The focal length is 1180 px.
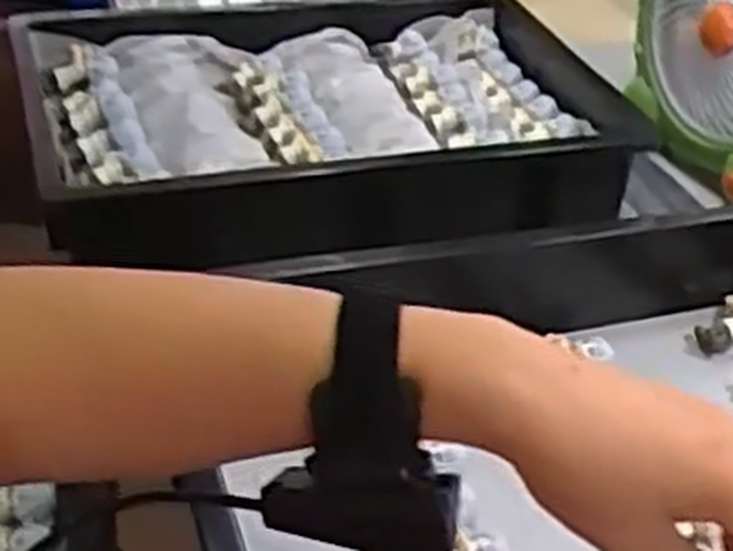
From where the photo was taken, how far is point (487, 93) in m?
1.098

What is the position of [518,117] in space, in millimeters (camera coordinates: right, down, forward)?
(132, -138, 1024)

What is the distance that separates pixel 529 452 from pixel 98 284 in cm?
16.3

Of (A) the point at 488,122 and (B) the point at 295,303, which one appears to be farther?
(A) the point at 488,122

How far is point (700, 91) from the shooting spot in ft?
3.360

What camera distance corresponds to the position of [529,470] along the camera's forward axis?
0.394m

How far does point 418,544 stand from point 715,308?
0.435 m

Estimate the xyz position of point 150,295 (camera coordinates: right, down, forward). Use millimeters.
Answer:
(-76, 7, 421)

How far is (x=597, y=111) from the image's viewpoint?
0.998 m

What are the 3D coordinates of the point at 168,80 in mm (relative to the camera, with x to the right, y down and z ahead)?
(-173, -171, 1047)

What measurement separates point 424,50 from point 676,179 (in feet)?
0.961

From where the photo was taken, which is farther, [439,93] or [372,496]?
[439,93]

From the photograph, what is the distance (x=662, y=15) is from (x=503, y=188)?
1.033 ft

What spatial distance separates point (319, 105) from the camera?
1016 millimetres

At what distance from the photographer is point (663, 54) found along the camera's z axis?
3.534ft

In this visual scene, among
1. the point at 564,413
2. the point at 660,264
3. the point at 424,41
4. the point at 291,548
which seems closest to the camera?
the point at 564,413

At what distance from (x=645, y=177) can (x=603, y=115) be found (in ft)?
0.220

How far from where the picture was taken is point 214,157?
916mm

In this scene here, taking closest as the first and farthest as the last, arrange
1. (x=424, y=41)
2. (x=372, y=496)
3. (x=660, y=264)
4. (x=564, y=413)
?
(x=564, y=413)
(x=372, y=496)
(x=660, y=264)
(x=424, y=41)

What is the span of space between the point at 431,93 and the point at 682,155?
23.3 cm

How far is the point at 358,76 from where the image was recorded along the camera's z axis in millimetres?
1070

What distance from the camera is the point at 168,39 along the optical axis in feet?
3.703

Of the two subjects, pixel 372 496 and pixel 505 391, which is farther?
pixel 372 496
